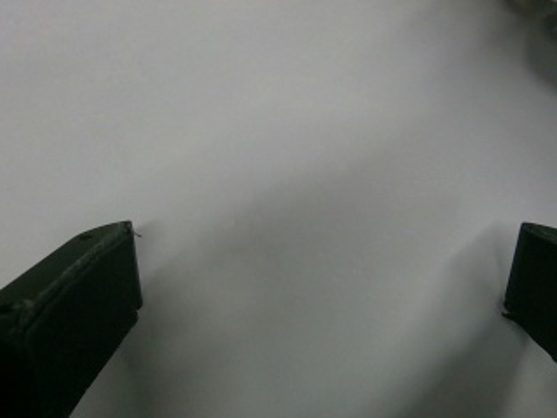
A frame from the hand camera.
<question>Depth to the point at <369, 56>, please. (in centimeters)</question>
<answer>14.0</answer>
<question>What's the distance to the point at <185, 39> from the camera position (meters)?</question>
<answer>0.145</answer>
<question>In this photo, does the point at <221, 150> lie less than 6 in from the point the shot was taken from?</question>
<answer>yes</answer>
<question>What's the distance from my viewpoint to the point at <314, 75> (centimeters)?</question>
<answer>13.6</answer>
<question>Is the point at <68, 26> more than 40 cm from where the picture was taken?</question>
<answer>no</answer>
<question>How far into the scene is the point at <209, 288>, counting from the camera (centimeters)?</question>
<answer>10.6</answer>
